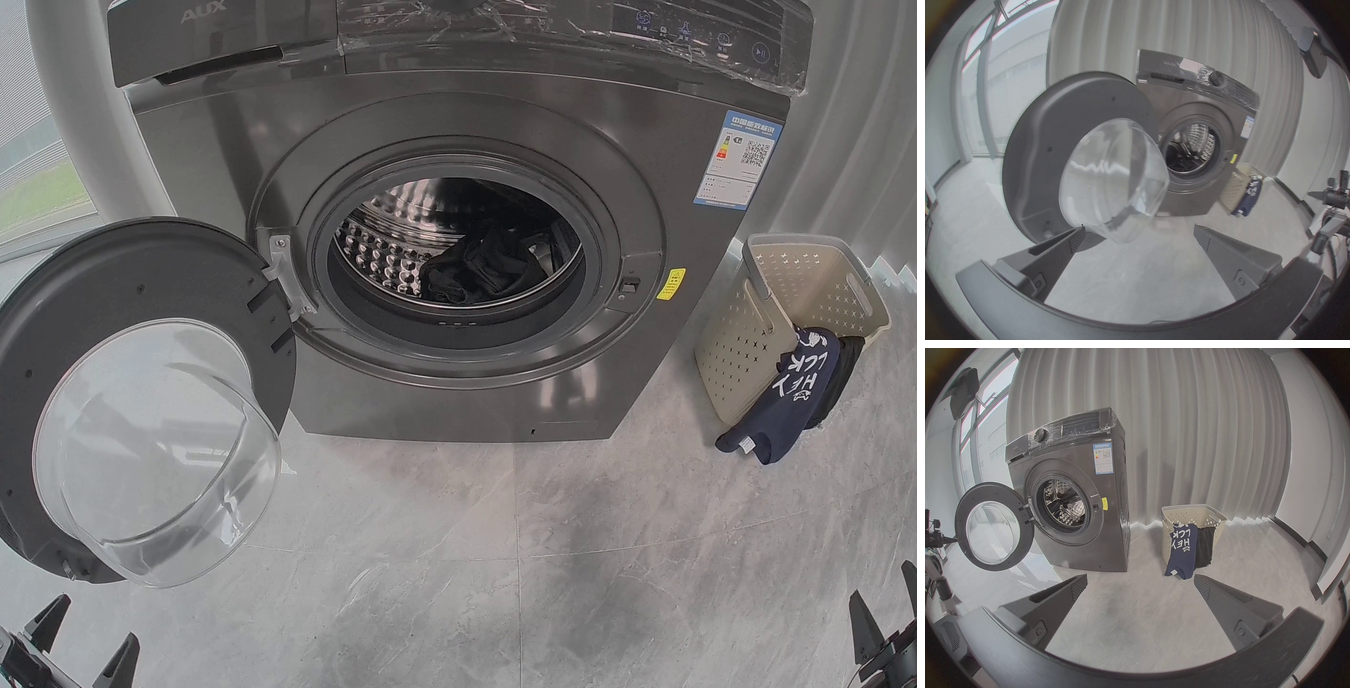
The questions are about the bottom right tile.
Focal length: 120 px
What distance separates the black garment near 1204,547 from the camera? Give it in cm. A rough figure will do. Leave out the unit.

56

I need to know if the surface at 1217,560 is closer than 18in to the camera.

no

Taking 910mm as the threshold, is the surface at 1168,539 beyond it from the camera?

no

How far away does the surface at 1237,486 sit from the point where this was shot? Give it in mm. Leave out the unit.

989

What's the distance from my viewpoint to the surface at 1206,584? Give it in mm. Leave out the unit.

78

